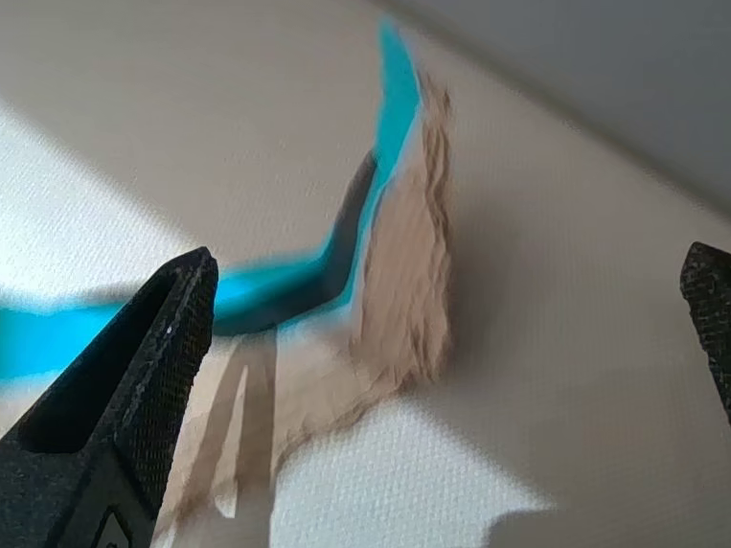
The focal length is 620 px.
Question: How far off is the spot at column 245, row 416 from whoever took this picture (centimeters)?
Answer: 13.0 centimeters

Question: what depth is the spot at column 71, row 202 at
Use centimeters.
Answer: 17.2 centimeters

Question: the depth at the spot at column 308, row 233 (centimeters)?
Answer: 16.1 centimeters

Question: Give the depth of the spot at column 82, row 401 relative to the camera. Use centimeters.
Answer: 8.1 centimeters

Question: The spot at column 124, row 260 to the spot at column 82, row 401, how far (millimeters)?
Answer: 84 millimeters

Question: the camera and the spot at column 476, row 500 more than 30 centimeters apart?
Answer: Nope

